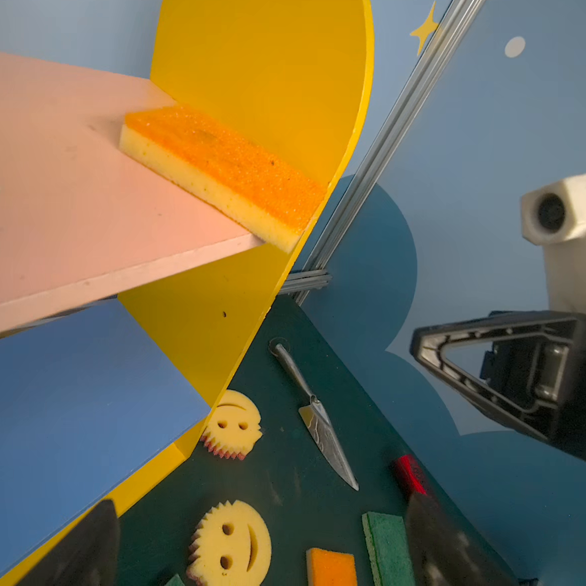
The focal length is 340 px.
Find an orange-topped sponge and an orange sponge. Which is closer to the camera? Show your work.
Orange-topped sponge: pixel (177, 140), depth ≈ 19.0 cm
Orange sponge: pixel (331, 568), depth ≈ 47.2 cm
Compare the depths: 19.0 < 47.2
Answer: orange-topped sponge
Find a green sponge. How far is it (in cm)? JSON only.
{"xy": [384, 528], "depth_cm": 54.6}
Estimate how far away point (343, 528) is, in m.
0.540
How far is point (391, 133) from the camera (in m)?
0.669
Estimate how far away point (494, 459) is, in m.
0.648
